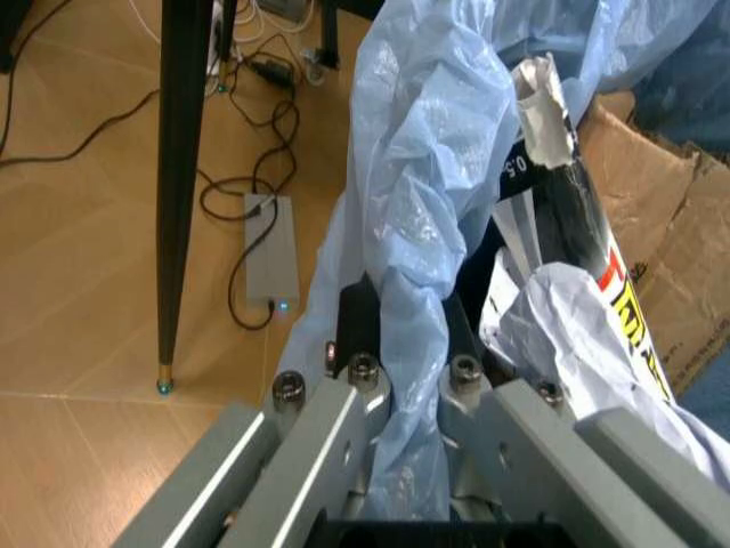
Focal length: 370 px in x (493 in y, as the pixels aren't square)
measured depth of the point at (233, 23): 110.7 centimetres
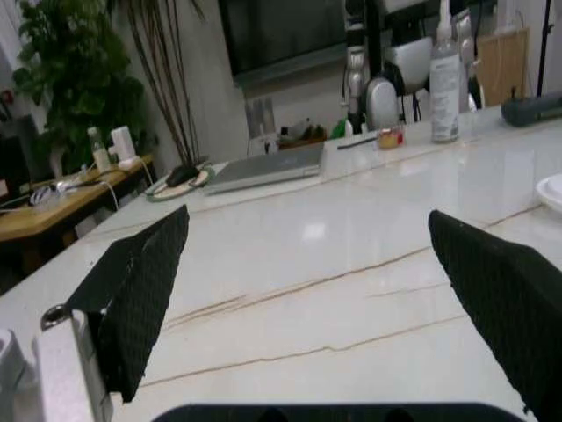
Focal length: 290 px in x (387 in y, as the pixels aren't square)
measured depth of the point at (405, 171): 56.7 centimetres
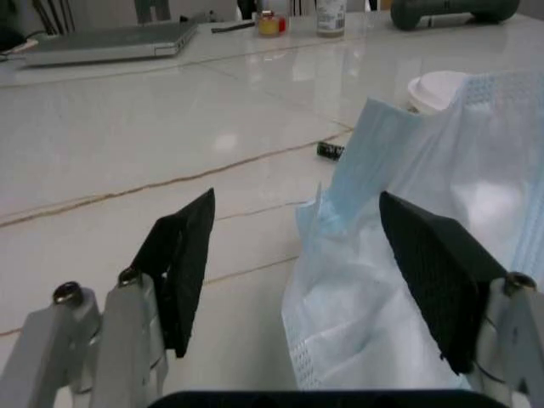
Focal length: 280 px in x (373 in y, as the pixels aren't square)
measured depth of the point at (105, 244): 18.9 centimetres
